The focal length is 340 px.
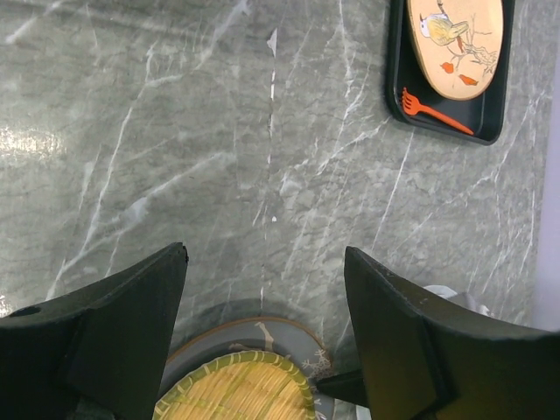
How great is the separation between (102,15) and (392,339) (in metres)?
0.275

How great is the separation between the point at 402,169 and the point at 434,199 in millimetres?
76

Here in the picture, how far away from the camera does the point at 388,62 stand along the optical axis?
0.387 m

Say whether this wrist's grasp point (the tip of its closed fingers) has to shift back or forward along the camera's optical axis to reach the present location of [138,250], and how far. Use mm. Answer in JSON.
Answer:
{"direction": "forward", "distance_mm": 114}

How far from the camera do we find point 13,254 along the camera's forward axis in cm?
22.2

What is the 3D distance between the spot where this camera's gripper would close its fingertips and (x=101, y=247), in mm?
159

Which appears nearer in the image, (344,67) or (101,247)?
(101,247)

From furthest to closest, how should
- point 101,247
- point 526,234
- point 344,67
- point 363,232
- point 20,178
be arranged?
1. point 526,234
2. point 363,232
3. point 344,67
4. point 101,247
5. point 20,178

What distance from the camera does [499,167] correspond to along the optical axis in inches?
21.41

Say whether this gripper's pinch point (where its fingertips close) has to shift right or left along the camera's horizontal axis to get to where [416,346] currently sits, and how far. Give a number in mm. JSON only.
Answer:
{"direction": "right", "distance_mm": 35}

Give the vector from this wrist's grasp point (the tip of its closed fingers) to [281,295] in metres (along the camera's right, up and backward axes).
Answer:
(0.008, -0.064, -0.188)

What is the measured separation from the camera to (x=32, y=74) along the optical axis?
0.220 meters

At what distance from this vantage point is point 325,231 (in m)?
0.361

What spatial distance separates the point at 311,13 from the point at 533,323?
72.8 centimetres

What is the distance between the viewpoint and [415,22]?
0.387m

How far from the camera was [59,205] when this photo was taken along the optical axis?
0.234 m

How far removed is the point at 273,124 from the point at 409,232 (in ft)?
0.762

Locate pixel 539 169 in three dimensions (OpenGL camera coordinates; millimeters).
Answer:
(478, 79, -622)

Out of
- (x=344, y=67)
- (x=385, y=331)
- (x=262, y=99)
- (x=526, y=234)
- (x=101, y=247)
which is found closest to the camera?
(x=385, y=331)

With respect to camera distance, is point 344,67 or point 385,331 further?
point 344,67

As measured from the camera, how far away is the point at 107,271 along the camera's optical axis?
253 mm

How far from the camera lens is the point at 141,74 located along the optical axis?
25.5 centimetres

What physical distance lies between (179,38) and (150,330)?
0.783 feet

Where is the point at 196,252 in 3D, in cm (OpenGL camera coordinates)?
(-6.9, -3.4, -28.8)

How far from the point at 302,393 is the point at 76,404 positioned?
0.290 m

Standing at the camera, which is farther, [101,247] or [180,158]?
[180,158]

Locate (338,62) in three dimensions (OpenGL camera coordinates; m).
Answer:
(0.061, 0.155, -0.353)
